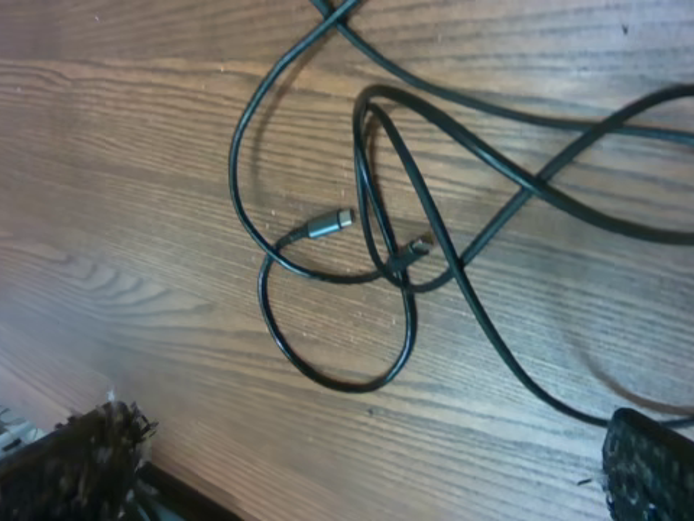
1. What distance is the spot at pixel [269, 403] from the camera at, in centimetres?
roughly 34.7 cm
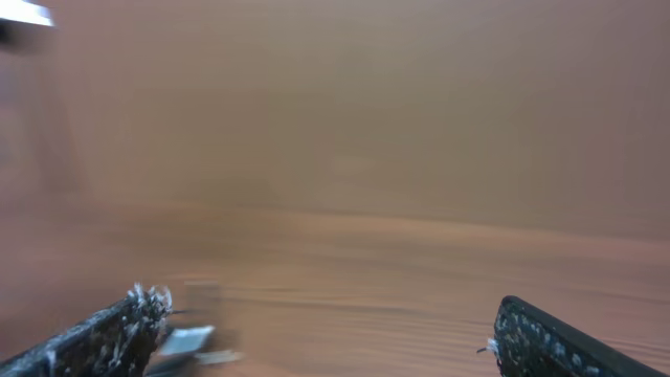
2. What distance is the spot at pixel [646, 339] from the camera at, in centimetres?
roughly 34.1 cm
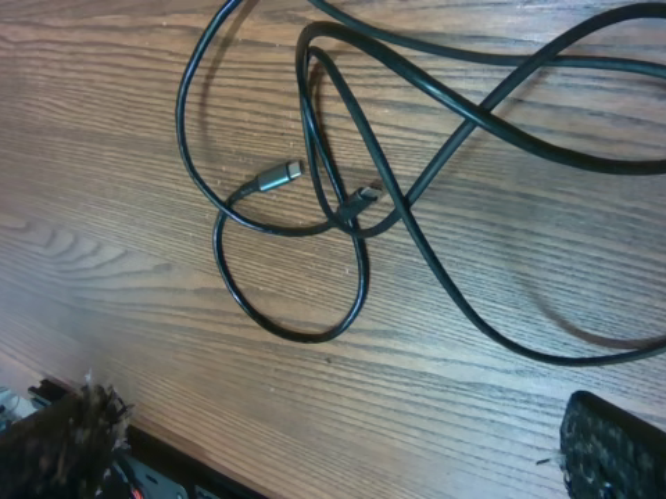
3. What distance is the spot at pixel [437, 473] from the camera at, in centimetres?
roughly 28.1 cm
